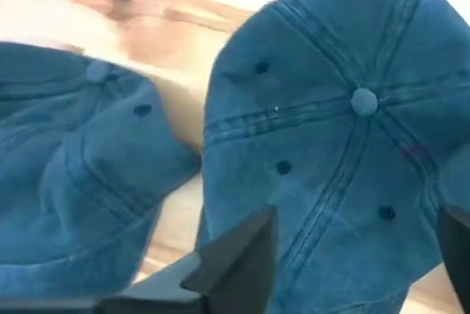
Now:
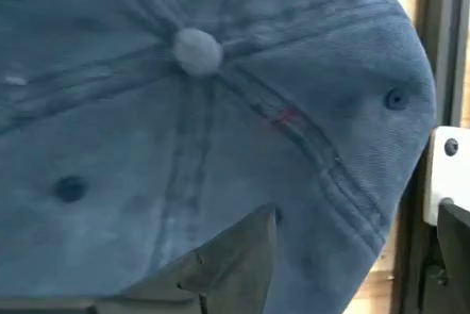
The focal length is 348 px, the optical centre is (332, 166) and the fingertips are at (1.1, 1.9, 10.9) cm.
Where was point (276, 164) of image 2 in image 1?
[400, 179]
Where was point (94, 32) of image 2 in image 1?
[315, 86]
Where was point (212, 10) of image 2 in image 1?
[377, 77]
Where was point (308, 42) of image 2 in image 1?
[431, 100]
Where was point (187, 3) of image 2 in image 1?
[365, 73]
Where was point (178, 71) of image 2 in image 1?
[351, 112]
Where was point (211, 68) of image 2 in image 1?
[369, 112]
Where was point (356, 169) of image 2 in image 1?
[445, 190]
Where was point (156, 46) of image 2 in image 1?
[343, 96]
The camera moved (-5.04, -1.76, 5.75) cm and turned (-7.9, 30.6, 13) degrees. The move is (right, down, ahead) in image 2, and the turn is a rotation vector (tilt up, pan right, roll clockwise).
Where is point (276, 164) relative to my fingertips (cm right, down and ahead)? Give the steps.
In image 1: (400, 179)
Lens distortion: small
Corrected for the turn = (400, 179) rotated by (7.9, -30.6, -13) degrees = (205, 135)
Disparity in x = 205 - 276 = -71 px
Pixels from centre = 205 - 332 = -127 px
Depth = (focal length * move right - pixels from centre * move ahead) / disparity = (348 * (-5.04) - (-127) * 5.75) / (-71) = (-1753.92 - (-730.25)) / (-71) = -1023.67 / (-71) = 14.4 cm
Right of the camera = (x - centre x) * depth / focal length = (276 - 332) * 14.4 / 348 = -2.3 cm
Down from the camera = (y - centre y) * depth / focal length = (164 - 166) * 14.4 / 348 = -0.1 cm
Offset = (right, down, depth) - fingertips = (-2.3, -0.1, 14.4) - (1.1, 1.9, 10.9) = (-3.4, -2.0, 3.5) cm
Between the fingers? no
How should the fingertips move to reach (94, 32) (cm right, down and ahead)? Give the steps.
In image 1: (315, 86)
Lens distortion: small, but there's too little parallax to triangulate reliably
Depth ≈ 11.5 cm
Right of the camera ≈ -8.0 cm
Down from the camera ≈ -4.5 cm
Offset = (right, down, depth) - fingertips = (-8.0, -4.5, 11.5) - (1.1, 1.9, 10.9) = (-9.1, -6.4, 0.6) cm
Between the fingers? no
